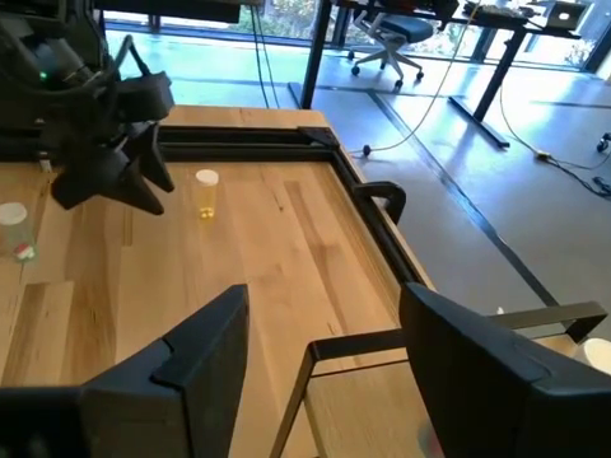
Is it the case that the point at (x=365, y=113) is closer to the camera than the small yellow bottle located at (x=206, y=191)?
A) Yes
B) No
B)
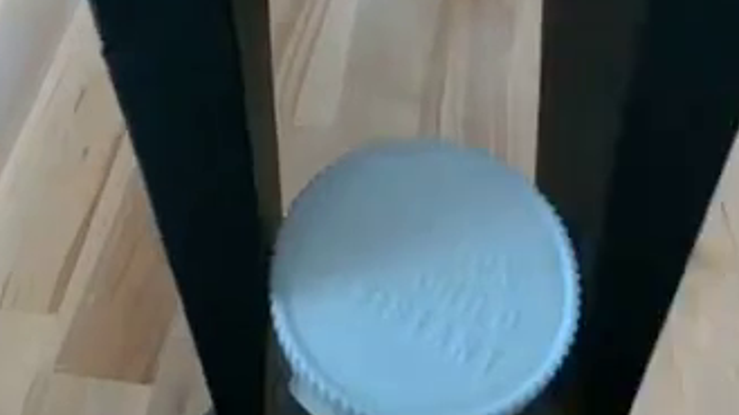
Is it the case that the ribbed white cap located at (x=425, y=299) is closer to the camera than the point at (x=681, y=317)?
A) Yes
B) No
A)
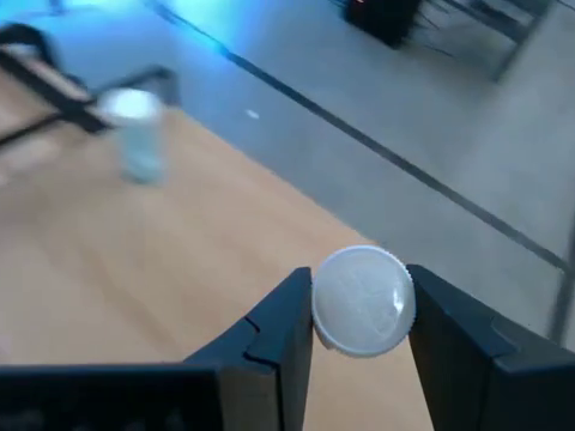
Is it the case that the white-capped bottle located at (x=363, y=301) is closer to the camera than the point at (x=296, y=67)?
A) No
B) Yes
B)
